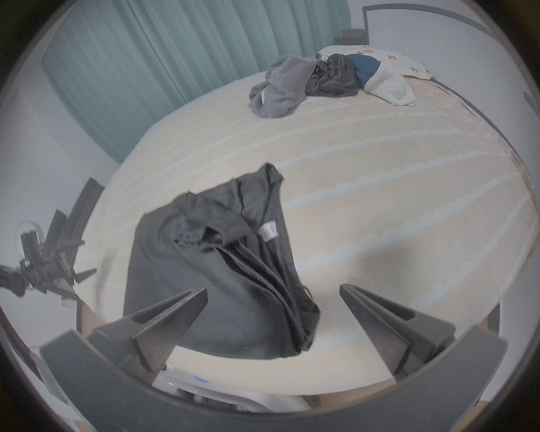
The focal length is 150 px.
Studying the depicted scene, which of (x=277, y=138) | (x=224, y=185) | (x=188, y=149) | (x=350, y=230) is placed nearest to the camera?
(x=350, y=230)

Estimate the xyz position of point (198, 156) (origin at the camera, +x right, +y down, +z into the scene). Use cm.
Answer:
(-17.0, -14.5, 31.5)

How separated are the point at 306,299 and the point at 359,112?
14.42 inches

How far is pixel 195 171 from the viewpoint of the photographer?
11.22 inches

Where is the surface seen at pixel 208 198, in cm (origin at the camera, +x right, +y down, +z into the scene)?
(-9.2, -2.7, 20.9)

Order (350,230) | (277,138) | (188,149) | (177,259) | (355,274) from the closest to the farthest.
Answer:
(355,274) → (350,230) → (177,259) → (277,138) → (188,149)

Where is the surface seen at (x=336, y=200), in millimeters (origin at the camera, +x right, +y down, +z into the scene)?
(82, -20, 169)

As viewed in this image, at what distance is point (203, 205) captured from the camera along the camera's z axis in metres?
0.20

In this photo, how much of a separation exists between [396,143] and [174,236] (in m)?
0.38

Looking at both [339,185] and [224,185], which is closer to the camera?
[339,185]

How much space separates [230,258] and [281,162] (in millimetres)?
161

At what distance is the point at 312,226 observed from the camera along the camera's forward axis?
0.532 ft

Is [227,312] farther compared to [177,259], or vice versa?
[177,259]

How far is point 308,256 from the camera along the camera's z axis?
147mm

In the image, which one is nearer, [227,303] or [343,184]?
[227,303]

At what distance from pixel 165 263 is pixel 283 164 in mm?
232

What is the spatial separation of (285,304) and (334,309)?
47 millimetres

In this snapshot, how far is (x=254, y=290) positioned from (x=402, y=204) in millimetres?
196

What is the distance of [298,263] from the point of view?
0.15 metres

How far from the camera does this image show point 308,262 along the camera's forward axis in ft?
0.47

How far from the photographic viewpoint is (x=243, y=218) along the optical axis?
0.18 m

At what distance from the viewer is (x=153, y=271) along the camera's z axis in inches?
6.99

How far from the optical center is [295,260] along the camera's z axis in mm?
149
